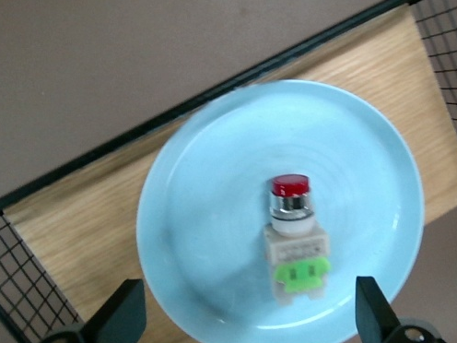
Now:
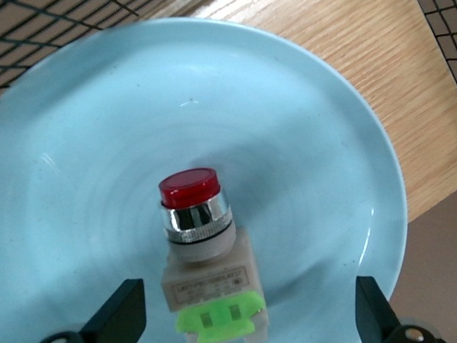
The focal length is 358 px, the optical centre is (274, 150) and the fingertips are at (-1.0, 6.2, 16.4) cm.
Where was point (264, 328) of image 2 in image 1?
[325, 288]
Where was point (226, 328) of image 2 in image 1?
[304, 282]
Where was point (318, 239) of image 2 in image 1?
[360, 233]
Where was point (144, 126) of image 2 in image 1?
[259, 143]
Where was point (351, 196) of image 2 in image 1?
[384, 205]
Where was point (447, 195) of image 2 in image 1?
[447, 210]
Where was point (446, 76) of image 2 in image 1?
[451, 129]
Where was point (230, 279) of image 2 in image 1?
[313, 247]
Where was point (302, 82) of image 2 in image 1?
[363, 125]
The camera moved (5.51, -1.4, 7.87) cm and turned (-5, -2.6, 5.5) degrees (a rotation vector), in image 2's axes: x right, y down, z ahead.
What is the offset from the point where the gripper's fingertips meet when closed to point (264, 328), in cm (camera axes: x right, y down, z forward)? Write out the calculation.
In image 1: (325, 288)
Lens distortion: small
Without the rotation = (325, 288) rotated by (5, 2.6, -5.5) degrees = (351, 248)
Disparity in x = 351 - 264 = 87 px
Pixels from centre = 351 - 274 = 77 px
Depth = (focal length * move right - pixels from centre * move ahead) / disparity = (358 * 5.51 - 77 * 7.87) / 87 = (1972.58 - 605.99) / 87 = 1366.59 / 87 = 15.7 cm
Right of the camera = (x - centre x) * depth / focal length = (264 - 274) * 15.7 / 358 = -0.4 cm
Down from the camera = (y - centre y) * depth / focal length = (328 - 150) * 15.7 / 358 = 7.8 cm
Offset = (right, down, depth) - fingertips = (-0.4, 7.8, 15.7) - (-1.0, 6.2, 16.4) = (0.6, 1.6, -0.7) cm
Would closing now pinch that exact spot? maybe
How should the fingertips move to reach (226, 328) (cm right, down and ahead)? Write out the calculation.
In image 1: (304, 282)
Lens distortion: small
Without the rotation = (304, 282) rotated by (5, 2.6, -5.5) degrees = (330, 244)
Disparity in x = 330 - 226 = 104 px
Pixels from centre = 330 - 274 = 56 px
Depth = (focal length * move right - pixels from centre * move ahead) / disparity = (358 * 5.51 - 56 * 7.87) / 104 = (1972.58 - 440.72) / 104 = 1531.86 / 104 = 14.7 cm
Right of the camera = (x - centre x) * depth / focal length = (226 - 274) * 14.7 / 358 = -2.0 cm
Down from the camera = (y - centre y) * depth / focal length = (328 - 150) * 14.7 / 358 = 7.3 cm
Offset = (right, down, depth) - fingertips = (-2.0, 7.3, 14.7) - (-1.0, 6.2, 16.4) = (-1.0, 1.1, -1.7) cm
Would closing now pinch that exact spot? yes
